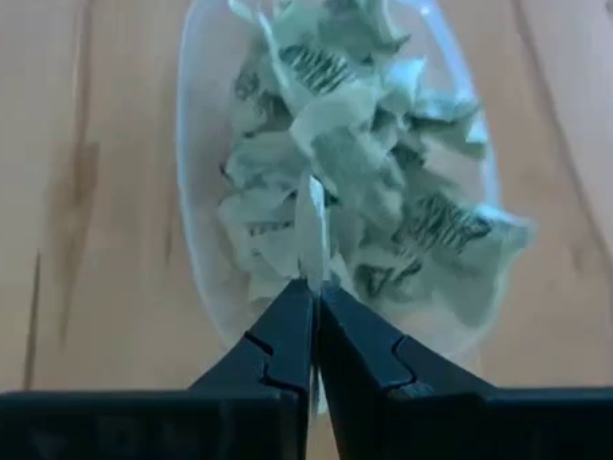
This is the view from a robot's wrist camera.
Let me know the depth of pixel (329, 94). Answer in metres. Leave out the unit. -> 0.127
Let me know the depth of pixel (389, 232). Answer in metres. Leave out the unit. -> 0.138
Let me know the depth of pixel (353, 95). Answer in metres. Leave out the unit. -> 0.127
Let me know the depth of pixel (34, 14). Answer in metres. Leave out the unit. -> 0.211
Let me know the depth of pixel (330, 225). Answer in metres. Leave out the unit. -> 0.133
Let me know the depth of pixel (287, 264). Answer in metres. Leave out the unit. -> 0.145
